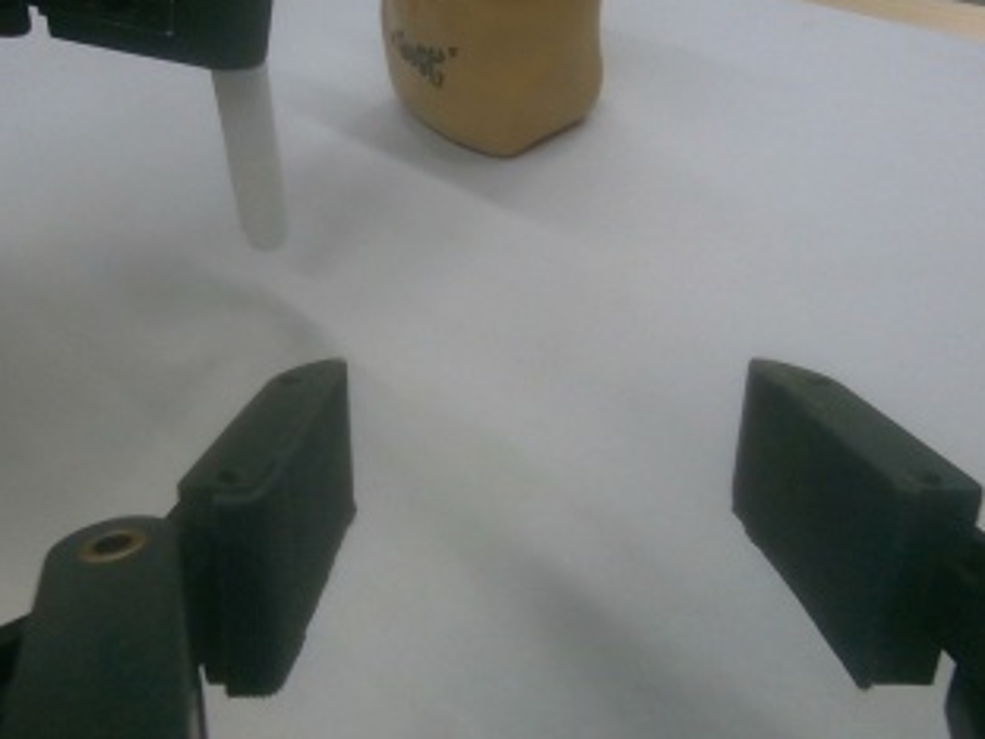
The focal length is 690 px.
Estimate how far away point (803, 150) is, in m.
0.248
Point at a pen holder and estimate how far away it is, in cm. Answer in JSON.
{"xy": [494, 52], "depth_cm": 22.2}
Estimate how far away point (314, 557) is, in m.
0.081
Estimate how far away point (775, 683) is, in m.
0.130
